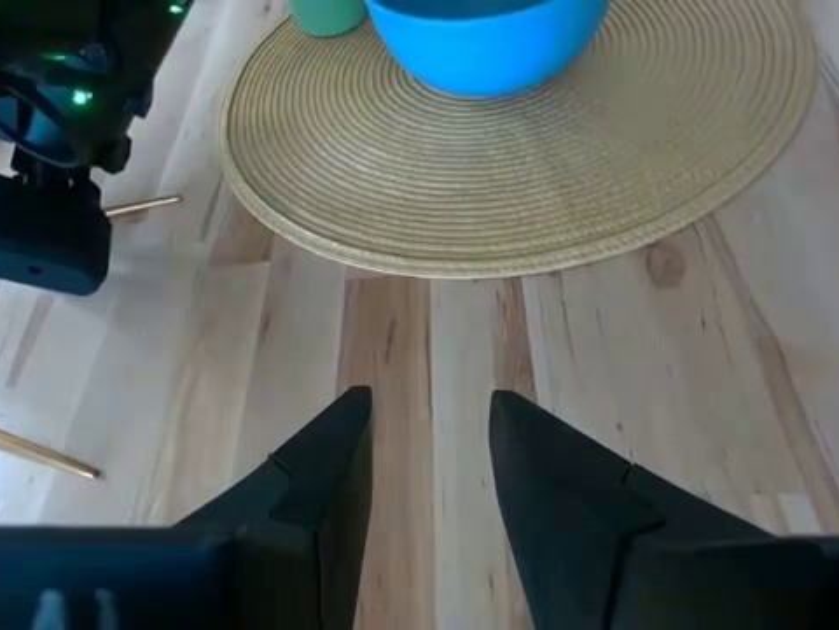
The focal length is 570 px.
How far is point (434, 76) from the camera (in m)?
0.335
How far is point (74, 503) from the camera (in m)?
0.253
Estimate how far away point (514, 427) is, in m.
0.090
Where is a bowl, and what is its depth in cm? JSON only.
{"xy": [478, 46], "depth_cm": 29.7}
